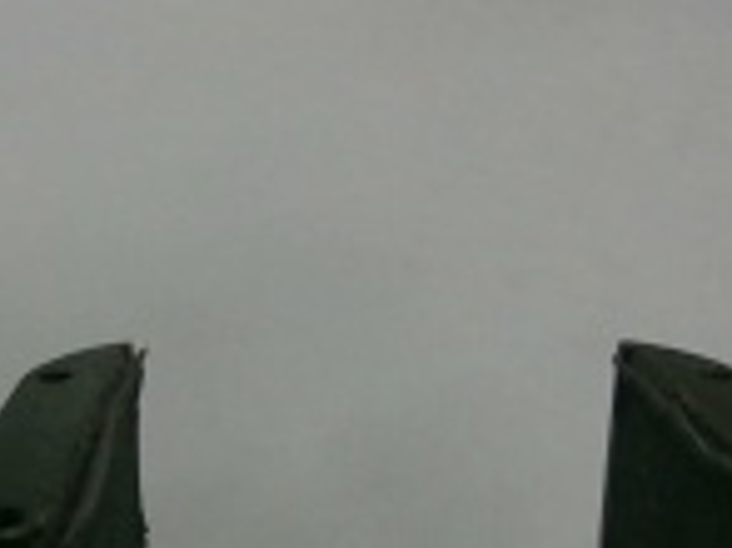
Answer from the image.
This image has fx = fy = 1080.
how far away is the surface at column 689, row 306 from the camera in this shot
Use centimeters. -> Along the camera's viewing axis, the surface at column 689, row 306 is 19.2 cm out.
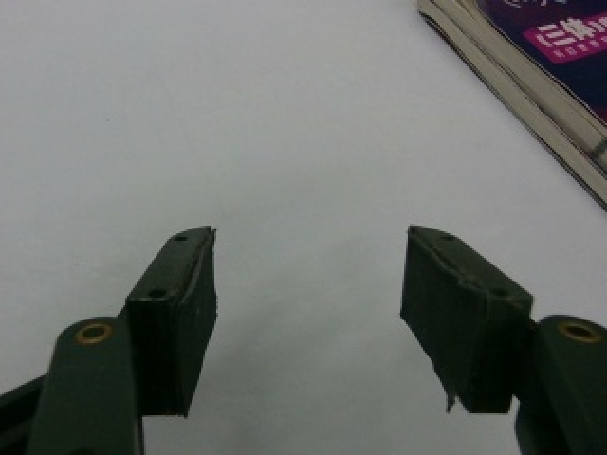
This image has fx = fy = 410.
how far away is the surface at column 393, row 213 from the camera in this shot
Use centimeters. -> Along the camera's viewing axis, the surface at column 393, row 213 is 16.1 cm out.
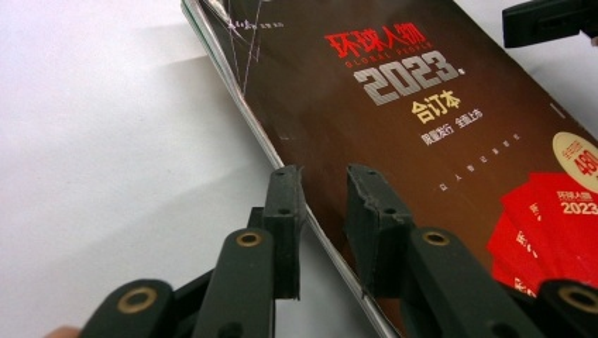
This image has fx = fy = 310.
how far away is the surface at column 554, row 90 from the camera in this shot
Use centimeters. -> Along the camera's viewing axis, the surface at column 554, row 90 is 26.8 cm out.
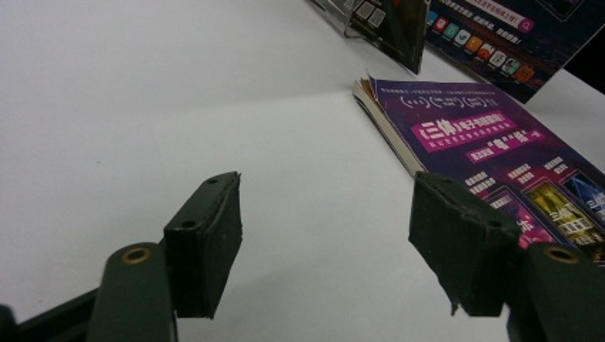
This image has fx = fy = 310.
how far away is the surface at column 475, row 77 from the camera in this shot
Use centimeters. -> Along the camera's viewing axis, the surface at column 475, row 77 is 35.8 cm out.
